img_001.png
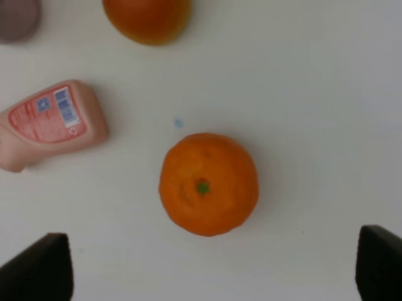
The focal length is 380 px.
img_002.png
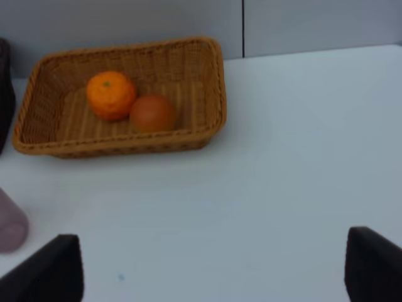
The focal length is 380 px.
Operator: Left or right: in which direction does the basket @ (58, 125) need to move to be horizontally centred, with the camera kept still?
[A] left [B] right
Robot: B
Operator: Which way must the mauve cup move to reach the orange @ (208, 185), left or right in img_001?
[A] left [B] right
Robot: B
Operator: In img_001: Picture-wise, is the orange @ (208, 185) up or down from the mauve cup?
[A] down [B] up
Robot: A
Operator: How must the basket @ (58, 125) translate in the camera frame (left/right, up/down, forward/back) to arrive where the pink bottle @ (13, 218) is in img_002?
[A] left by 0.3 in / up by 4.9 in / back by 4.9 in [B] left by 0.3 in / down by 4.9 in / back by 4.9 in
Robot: B
